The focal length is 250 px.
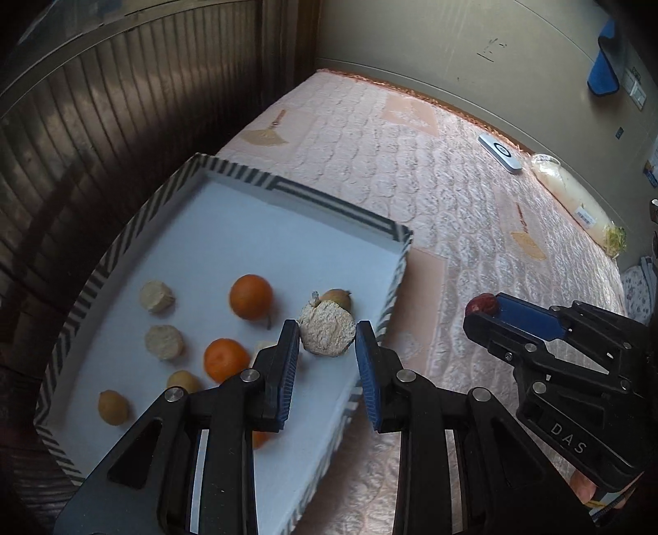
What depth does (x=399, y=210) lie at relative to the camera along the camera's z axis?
25.5cm

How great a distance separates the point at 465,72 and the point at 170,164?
2.476 ft

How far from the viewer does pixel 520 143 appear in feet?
1.440

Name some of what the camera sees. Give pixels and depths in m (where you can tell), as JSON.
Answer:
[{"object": "rough beige chunk", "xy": [327, 331], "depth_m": 0.122}, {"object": "dark slatted panel", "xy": [103, 124]}, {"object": "striped-rim box", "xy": [395, 235], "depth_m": 0.208}]

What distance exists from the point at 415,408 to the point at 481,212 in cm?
30.0

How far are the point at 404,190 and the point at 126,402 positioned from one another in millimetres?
346

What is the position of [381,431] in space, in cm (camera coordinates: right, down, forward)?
(1.8, 5.2, 6.8)

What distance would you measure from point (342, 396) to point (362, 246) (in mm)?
128

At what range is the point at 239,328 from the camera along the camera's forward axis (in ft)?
0.588

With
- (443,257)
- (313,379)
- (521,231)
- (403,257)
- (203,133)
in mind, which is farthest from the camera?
(203,133)

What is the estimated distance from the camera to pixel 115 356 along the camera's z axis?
0.491 feet

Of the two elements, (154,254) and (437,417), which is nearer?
(437,417)

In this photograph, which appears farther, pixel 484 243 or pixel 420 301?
pixel 484 243

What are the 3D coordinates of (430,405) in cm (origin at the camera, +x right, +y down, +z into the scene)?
(3.2, 4.1, 6.4)

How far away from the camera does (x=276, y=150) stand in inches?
11.14

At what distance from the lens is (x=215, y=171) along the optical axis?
0.749 feet

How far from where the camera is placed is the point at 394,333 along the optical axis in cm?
19.2

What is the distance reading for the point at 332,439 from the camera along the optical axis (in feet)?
0.450
